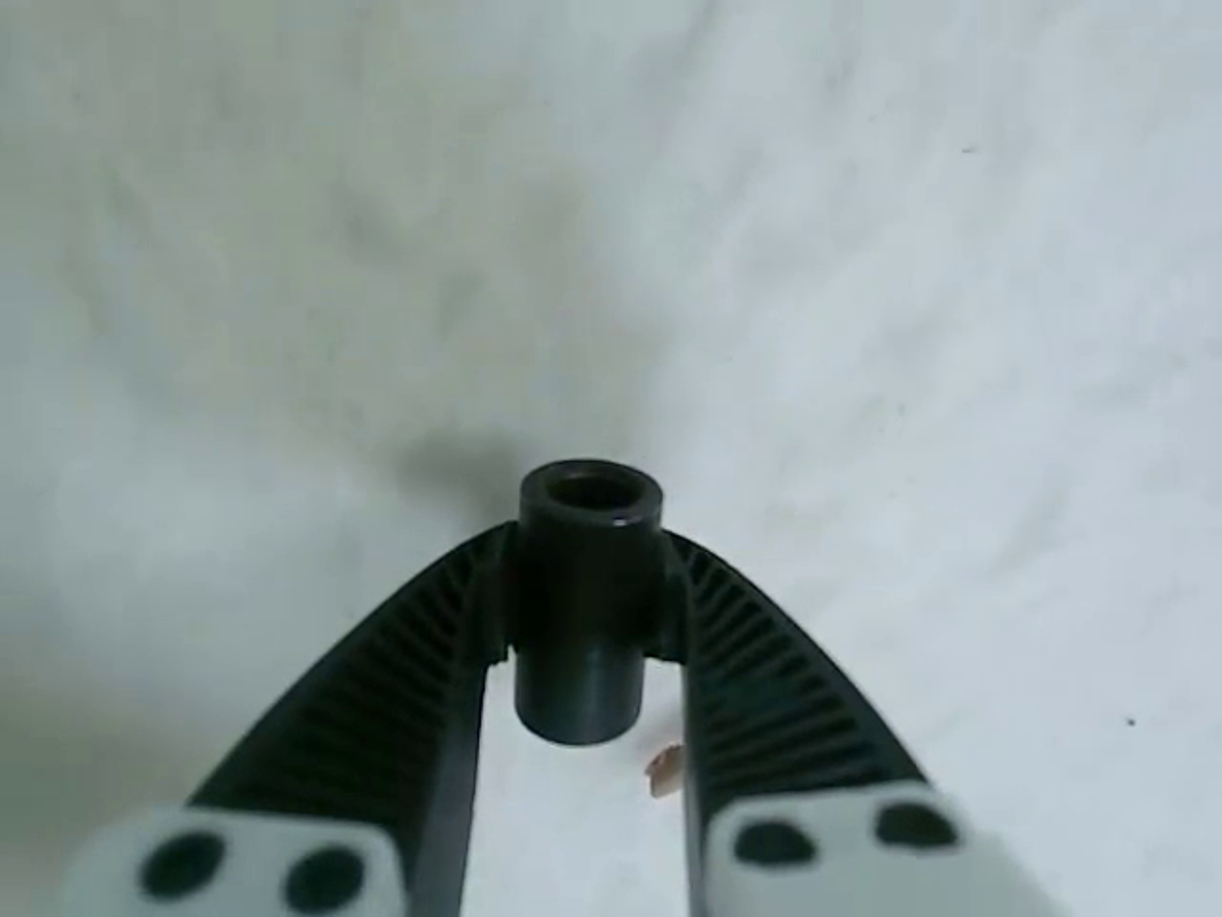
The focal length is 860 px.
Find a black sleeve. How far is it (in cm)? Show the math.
Location: (589, 633)
Edges: (594, 461), (594, 744)
Apparent size = 744 - 461 = 283 px
True size ≈ 4.1 cm
Distance from the camera = focal length · true size / apparent size = 860 · 4.1 / 283 = 12.5 cm
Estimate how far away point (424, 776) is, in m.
0.085
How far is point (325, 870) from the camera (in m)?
0.073
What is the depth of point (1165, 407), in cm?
14.9
